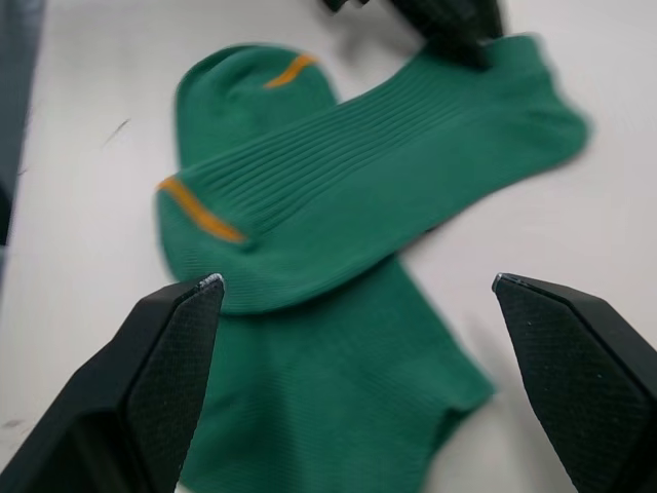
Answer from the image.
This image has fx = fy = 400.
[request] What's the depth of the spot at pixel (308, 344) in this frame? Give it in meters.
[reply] 0.134
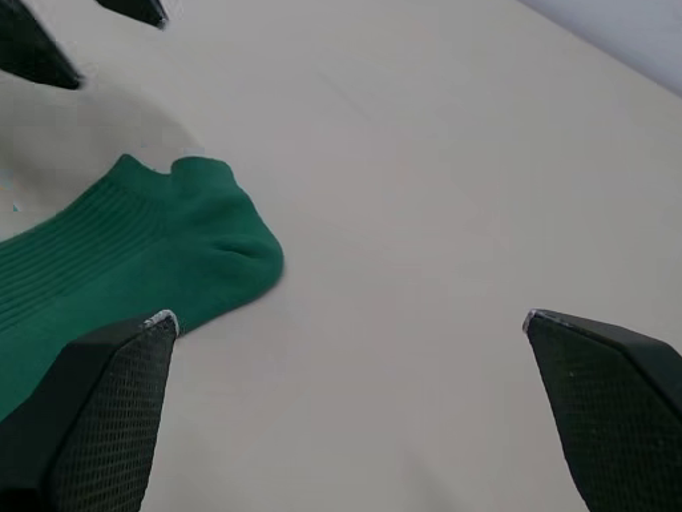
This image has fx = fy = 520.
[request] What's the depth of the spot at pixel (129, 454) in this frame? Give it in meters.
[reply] 0.074
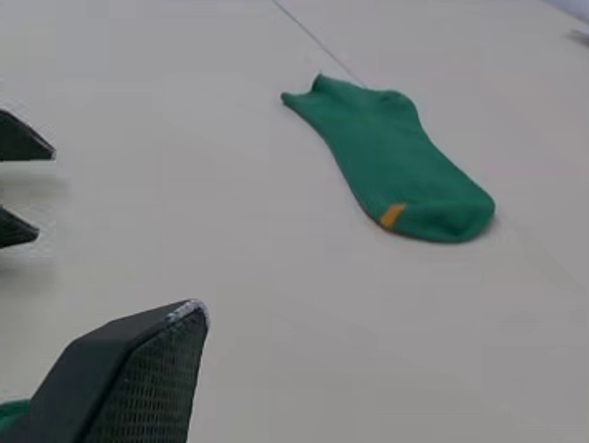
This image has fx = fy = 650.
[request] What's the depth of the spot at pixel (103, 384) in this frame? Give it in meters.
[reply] 0.070
